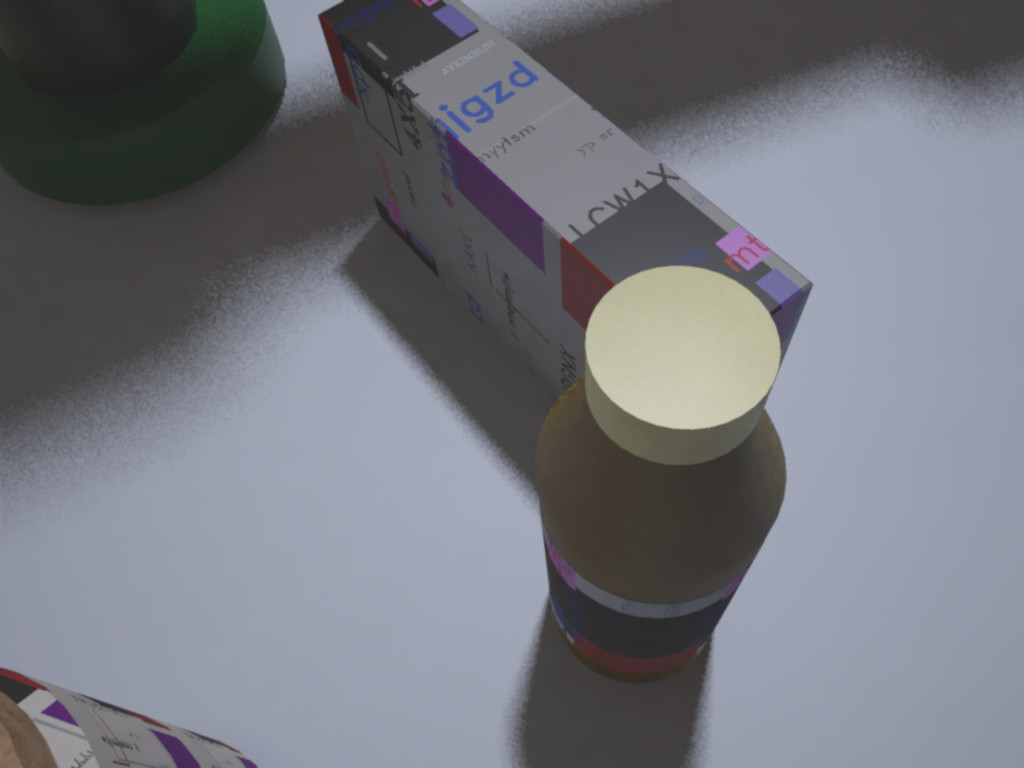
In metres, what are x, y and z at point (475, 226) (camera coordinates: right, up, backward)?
(-0.011, 0.047, -0.257)

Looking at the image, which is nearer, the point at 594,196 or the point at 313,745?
the point at 594,196

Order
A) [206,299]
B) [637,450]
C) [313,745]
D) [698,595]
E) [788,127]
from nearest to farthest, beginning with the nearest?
[637,450], [698,595], [313,745], [206,299], [788,127]

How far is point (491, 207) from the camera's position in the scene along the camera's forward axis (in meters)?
0.24

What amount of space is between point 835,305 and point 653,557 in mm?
187

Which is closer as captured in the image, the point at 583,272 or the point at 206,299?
the point at 583,272

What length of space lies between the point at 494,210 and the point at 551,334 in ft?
0.14

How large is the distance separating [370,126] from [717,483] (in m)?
0.19

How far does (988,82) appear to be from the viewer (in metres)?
0.35

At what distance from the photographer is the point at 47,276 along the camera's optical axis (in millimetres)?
340

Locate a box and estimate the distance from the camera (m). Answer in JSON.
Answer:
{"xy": [523, 183], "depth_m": 0.221}

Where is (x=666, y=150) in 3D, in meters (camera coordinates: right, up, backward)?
(0.063, 0.096, -0.350)

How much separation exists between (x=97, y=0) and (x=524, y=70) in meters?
0.17

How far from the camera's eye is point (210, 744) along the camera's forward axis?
0.718 ft

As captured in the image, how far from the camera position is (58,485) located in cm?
29.4

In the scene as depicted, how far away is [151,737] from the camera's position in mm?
179

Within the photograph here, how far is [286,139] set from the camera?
36.8 cm

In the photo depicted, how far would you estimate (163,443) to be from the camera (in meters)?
0.30
